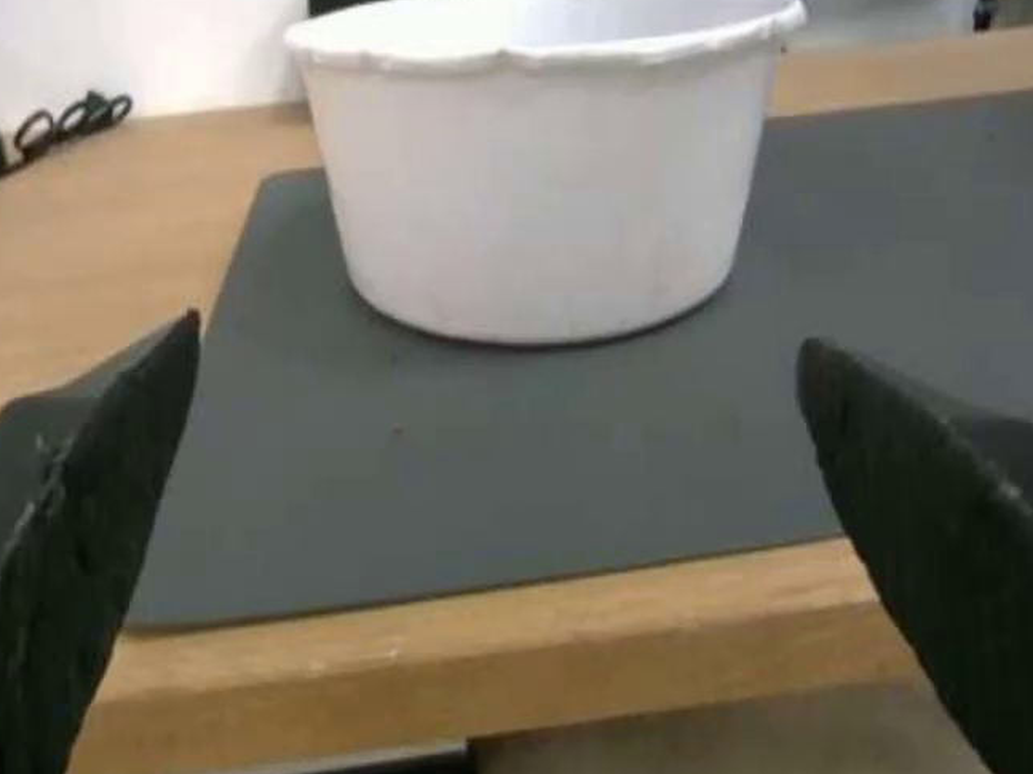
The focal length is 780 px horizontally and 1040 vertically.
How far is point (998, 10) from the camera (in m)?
2.007
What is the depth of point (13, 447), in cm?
9.2
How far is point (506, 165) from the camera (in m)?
0.295
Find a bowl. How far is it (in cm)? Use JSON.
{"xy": [545, 152], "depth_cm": 29.2}
